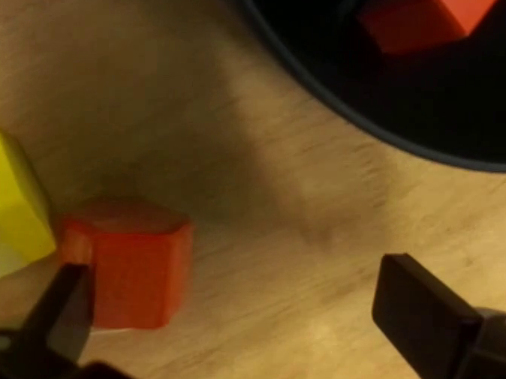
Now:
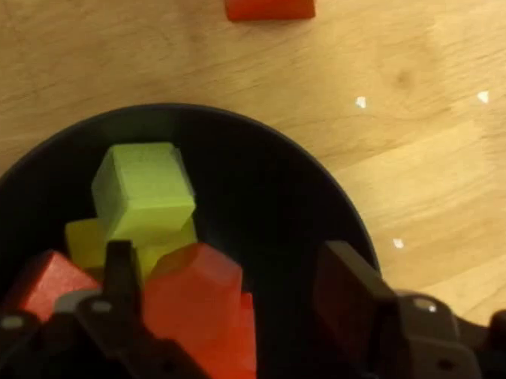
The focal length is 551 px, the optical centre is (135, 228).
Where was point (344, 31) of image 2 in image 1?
out of view
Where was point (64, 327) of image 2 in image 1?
on the gripper
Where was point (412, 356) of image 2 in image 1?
on the gripper
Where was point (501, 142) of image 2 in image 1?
out of view
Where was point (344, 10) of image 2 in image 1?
out of view
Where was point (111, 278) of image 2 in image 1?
on the gripper
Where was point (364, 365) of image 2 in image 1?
on the gripper
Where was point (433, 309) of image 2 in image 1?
on the gripper
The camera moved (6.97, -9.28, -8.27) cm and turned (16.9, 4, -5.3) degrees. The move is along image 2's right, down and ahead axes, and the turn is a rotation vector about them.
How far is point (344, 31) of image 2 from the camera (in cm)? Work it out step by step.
In image 1: out of view, so can't triangulate
Estimated depth: about 27.9 cm
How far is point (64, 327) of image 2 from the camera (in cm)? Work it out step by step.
In image 1: it moves with the camera, so can't triangulate
Estimated depth: about 12.2 cm
